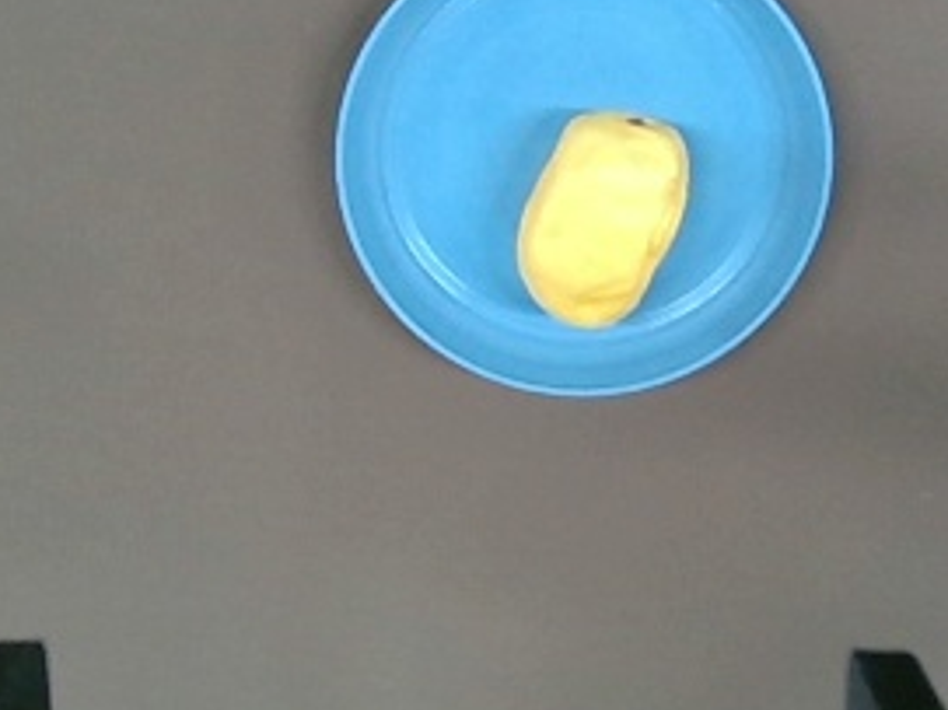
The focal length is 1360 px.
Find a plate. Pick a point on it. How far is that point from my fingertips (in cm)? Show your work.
Where the fingertips would meet: at (461, 680), depth ≈ 16.4 cm
Plate: at (435, 96), depth ≈ 54.9 cm
Forward = object depth − fingertip depth = 54.9 − 16.4 = 38.5 cm
Right of the fingertips ≈ -3.6 cm
Down from the fingertips ≈ -9.7 cm
Straight-line distance = √(forward² + right² + down²) = √(38.5² + (-3.6)² + (-9.7)²) = 39.9 cm
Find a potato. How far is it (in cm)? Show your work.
Location: (606, 218)
Edges: (552, 317), (650, 120)
Span in pixels = √((650 − 552)² + (317 − 120)²) = 220 px
Physical span ≈ 8.8 cm
Depth = focal length × physical span ÷ span in pixels = 1360 × 8.8 ÷ 220 = 54.4 cm
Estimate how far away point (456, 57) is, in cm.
54.5
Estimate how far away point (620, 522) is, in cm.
60.7
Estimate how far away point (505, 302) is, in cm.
57.1
